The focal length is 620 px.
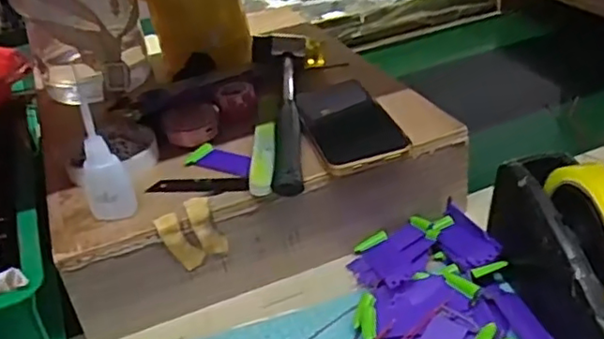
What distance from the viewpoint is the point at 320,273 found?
53.2 centimetres

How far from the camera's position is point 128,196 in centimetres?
46.9

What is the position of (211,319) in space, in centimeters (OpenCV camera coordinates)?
(-7.3, 12.2, 50.1)

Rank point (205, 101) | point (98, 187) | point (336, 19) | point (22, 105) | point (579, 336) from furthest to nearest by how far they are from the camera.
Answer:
1. point (336, 19)
2. point (22, 105)
3. point (205, 101)
4. point (98, 187)
5. point (579, 336)

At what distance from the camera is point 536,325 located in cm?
45.3

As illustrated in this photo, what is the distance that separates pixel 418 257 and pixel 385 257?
0.091ft

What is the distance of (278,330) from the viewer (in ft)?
1.588

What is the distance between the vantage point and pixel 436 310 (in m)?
0.448

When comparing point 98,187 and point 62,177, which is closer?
point 98,187

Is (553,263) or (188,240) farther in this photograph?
(188,240)

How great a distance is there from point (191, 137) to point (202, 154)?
26 mm

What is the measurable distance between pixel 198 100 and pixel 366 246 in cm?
20.8

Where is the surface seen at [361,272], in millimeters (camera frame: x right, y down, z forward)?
(50, 85, 514)

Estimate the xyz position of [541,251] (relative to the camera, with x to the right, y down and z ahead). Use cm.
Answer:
(17.1, 5.9, 44.2)

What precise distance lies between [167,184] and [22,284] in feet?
0.441

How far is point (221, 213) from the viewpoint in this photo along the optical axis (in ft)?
1.566

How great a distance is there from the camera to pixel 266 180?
474 mm

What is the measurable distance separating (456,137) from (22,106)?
0.480 m

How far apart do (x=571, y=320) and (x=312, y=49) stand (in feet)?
1.249

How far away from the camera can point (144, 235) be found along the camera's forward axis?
0.458 metres

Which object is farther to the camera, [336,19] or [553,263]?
[336,19]

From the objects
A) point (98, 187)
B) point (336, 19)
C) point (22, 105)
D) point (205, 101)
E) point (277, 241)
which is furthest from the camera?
point (336, 19)

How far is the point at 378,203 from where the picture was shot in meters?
0.546
